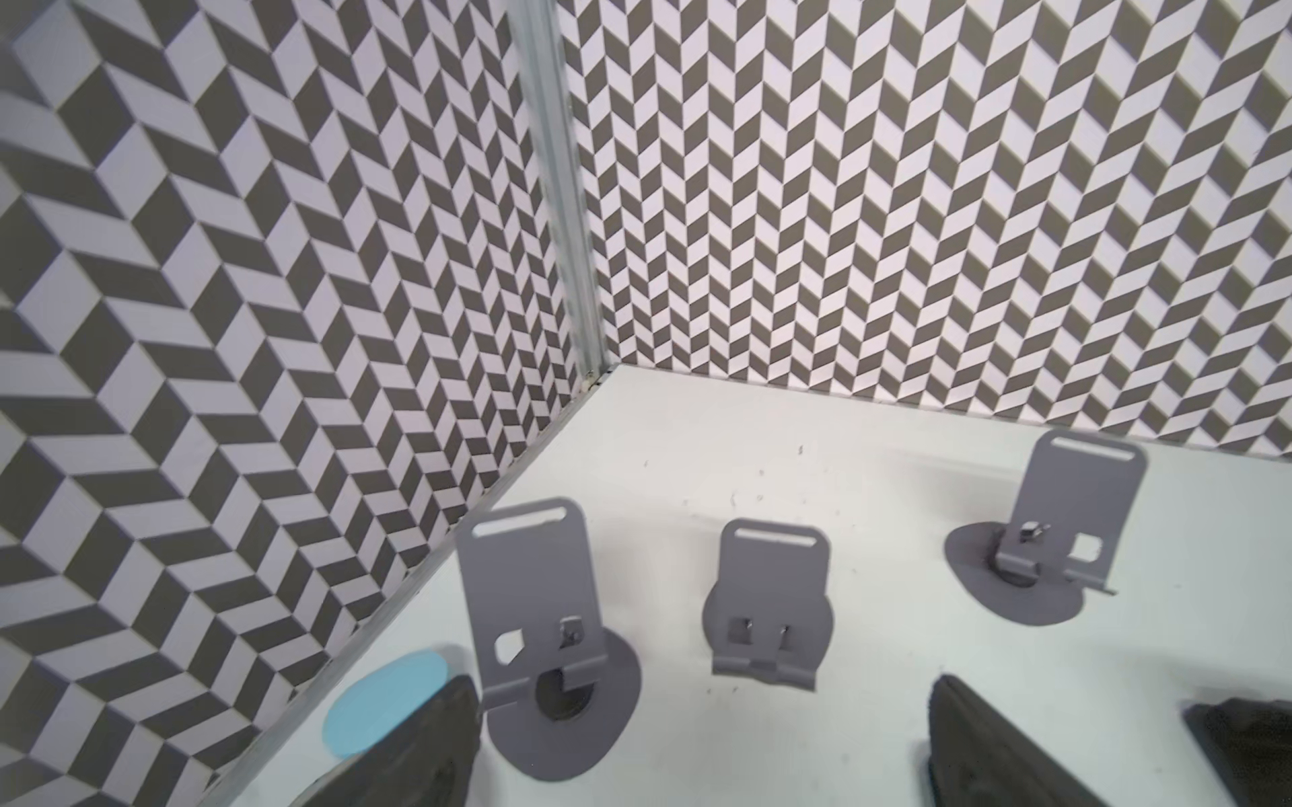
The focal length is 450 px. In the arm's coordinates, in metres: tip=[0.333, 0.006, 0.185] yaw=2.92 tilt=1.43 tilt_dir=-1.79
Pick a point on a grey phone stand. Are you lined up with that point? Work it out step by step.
Grey phone stand: at (527, 575)
Going straight down, the gripper lands: below the image
Offset right in the image ≈ -0.079 m
Offset up in the image ≈ 0.096 m
Image right, in the arm's axes = (cos(yaw), sin(yaw)) = (cos(2.92), sin(2.92)) = (-0.976, 0.220)
Image up, in the arm's axes = (-sin(yaw), cos(yaw)) = (-0.220, -0.976)
Move = offset right × image right + offset up × image up = -0.079 × (-0.976, 0.220) + 0.096 × (-0.220, -0.976) = (0.056, -0.111) m
Target = tip + move = (0.333, 0.006) + (0.056, -0.111) = (0.389, -0.105) m
Distance to move = √(0.056² + (-0.111)²) = 0.124 m
Lined up (within 0.02 m)? 0.124 ≥ 0.02, so no
